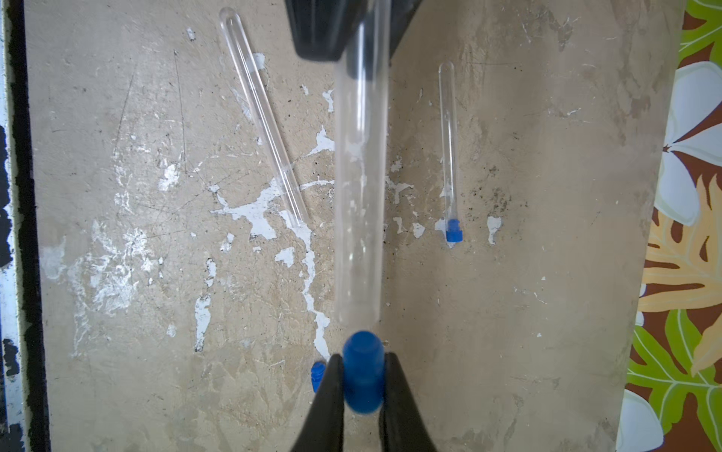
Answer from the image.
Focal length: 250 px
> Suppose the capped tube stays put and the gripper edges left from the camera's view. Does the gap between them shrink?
No.
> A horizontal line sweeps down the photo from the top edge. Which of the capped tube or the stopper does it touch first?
The capped tube.
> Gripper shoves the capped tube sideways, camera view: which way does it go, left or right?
Right.
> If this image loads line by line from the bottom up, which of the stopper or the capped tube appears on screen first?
The stopper.
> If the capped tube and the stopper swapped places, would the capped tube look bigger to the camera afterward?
Yes.
